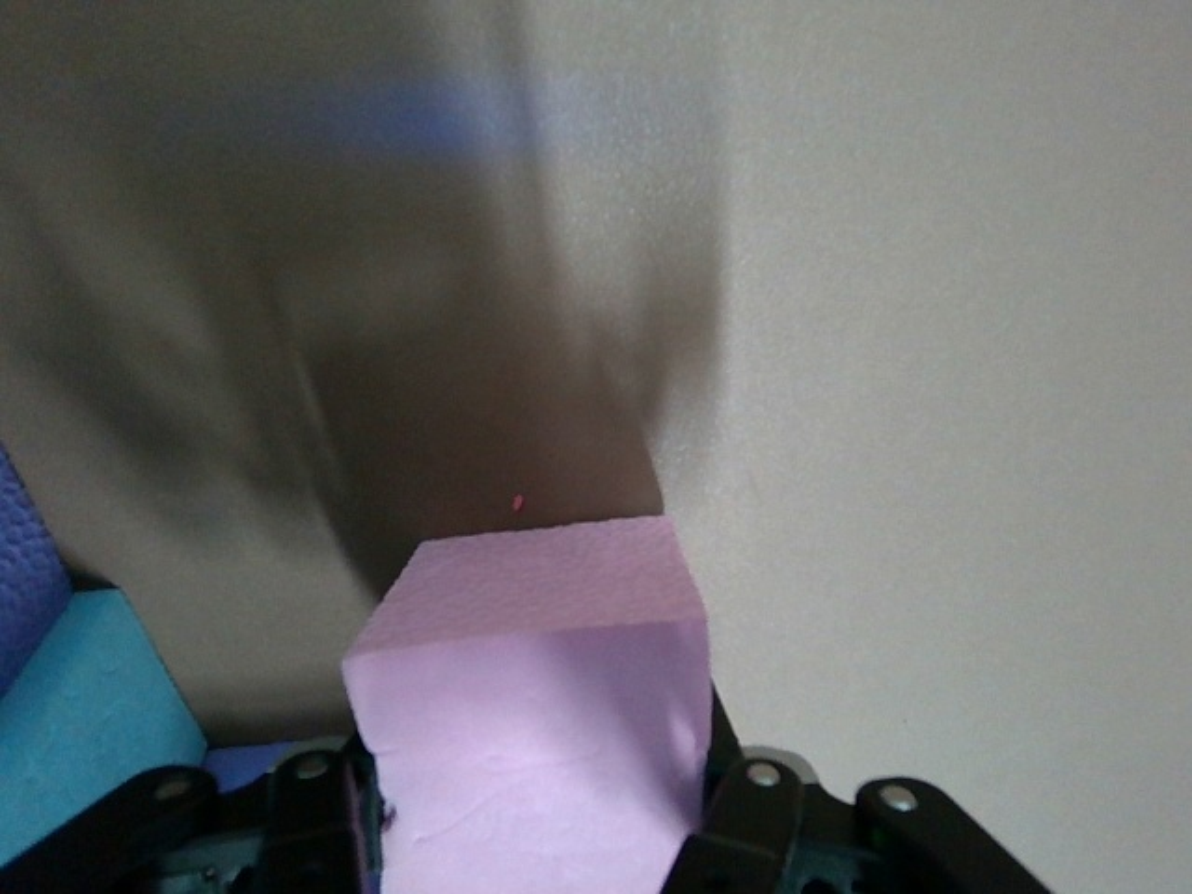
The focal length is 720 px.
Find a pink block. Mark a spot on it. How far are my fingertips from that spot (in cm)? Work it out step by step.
Where the fingertips would meet: at (556, 728), depth ≈ 16.4 cm
Pink block: at (528, 678), depth ≈ 11.4 cm
Ahead = object depth - fingertip depth = 11.4 - 16.4 = -5.0 cm
Right of the fingertips ≈ -0.1 cm
Down from the fingertips ≈ -2.7 cm
Distance = sqrt(ahead^2 + right^2 + down^2) = sqrt((-5.0)^2 + (-0.1)^2 + (-2.7)^2) = 5.7 cm
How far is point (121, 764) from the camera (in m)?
0.162
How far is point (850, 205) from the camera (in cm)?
14.0
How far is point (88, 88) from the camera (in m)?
0.115
